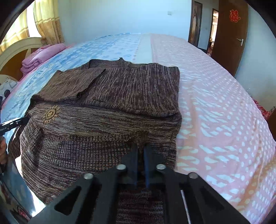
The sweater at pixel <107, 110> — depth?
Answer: ~17.4 centimeters.
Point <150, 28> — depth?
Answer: ~150.5 centimeters.
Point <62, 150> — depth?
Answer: ~12.4 centimeters.
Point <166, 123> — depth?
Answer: ~15.0 centimeters.
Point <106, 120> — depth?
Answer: ~16.0 centimeters.
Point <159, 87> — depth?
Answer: ~20.0 centimeters.
